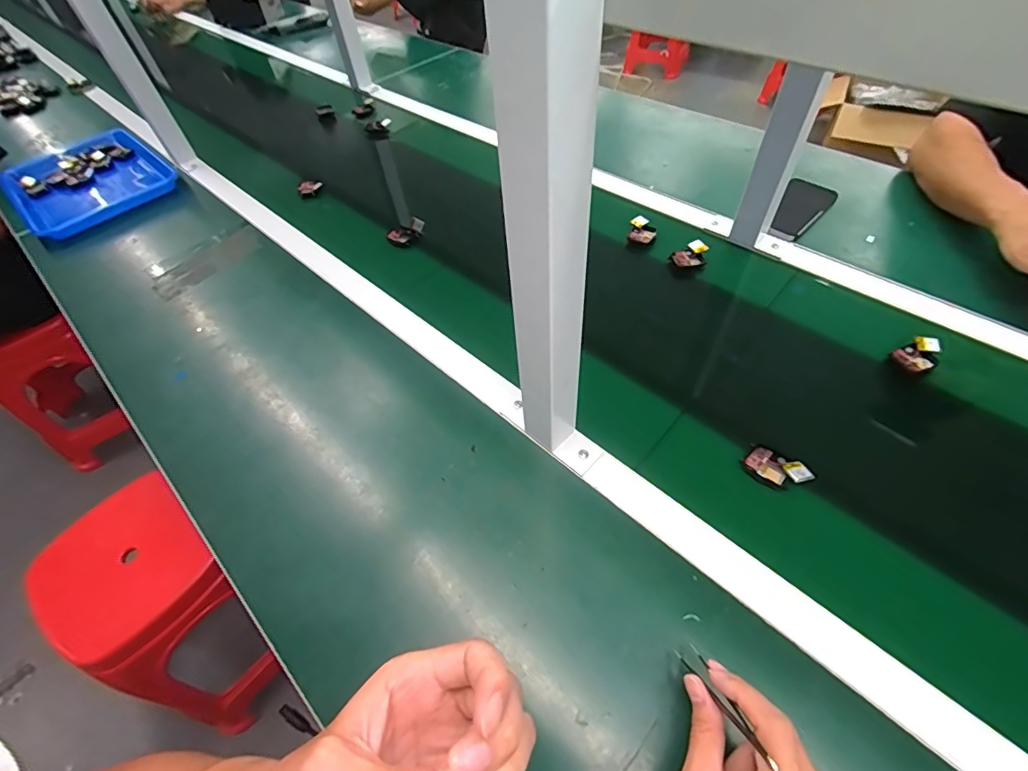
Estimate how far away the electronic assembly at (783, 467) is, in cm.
45.8
